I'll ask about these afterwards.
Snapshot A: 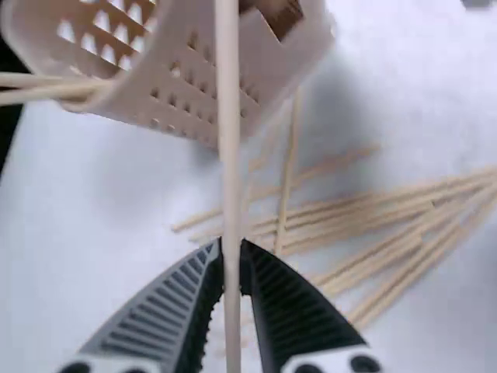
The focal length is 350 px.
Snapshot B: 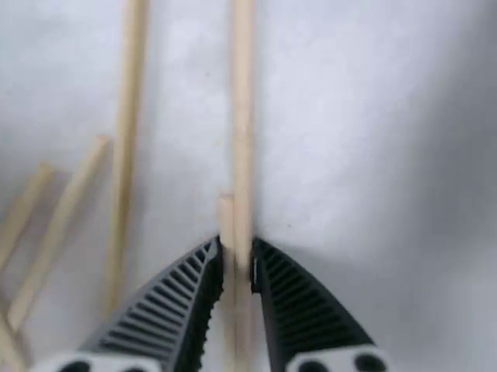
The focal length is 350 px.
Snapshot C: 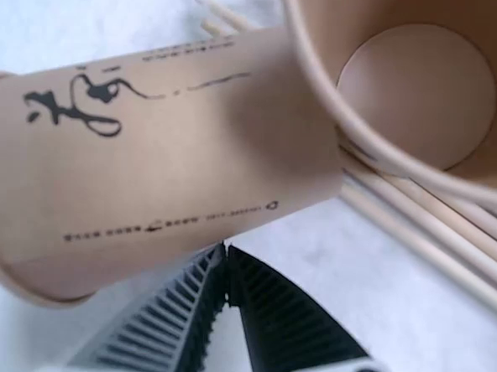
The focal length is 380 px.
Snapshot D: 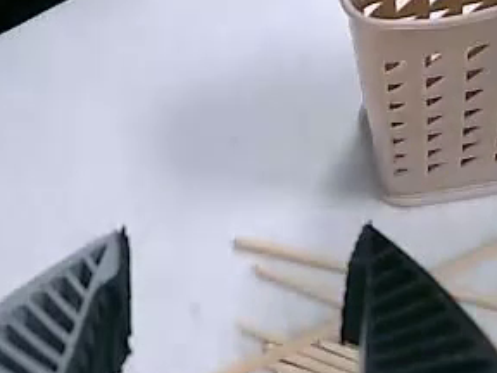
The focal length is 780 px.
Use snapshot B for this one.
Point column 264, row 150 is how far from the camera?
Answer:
118 mm
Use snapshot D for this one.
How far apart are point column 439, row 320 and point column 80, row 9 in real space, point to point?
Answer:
424 mm
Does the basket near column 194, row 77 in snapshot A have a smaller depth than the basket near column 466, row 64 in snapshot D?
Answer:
yes
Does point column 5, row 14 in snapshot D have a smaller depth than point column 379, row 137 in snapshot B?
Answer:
no
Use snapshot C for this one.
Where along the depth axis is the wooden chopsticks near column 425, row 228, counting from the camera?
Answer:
127 mm
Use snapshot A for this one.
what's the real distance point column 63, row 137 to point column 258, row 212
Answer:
221 mm
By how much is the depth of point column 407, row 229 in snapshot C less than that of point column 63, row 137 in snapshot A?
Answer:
228 mm
